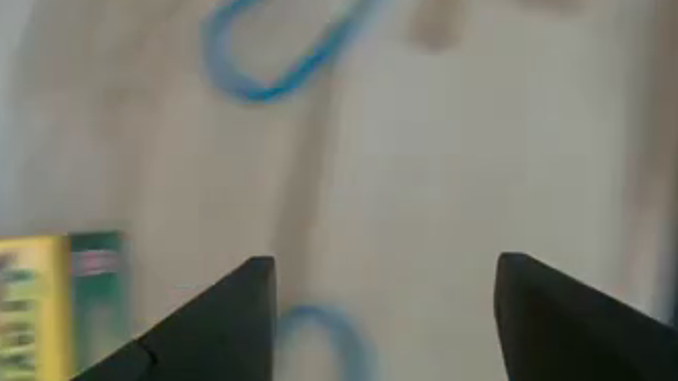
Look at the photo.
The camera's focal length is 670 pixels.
Q1. does point x=574, y=353 sit further than 0.05 m away from the lens
1: No 2: Yes
A1. 2

Q2. Point x=322, y=218 is how far from the camera?
1: 0.110 m 2: 0.056 m 3: 0.028 m 4: 0.217 m
A2. 4

Q3. So how far away from us is point x=582, y=203 in this picture?
1: 0.121 m 2: 0.236 m
A3. 2

Q4. Find the depth of point x=244, y=177.
1: 0.213 m 2: 0.147 m
A4. 1

Q5. Tell me the distance from the viewpoint to point x=97, y=115.
1: 0.863 m 2: 0.205 m 3: 0.420 m
A5. 2

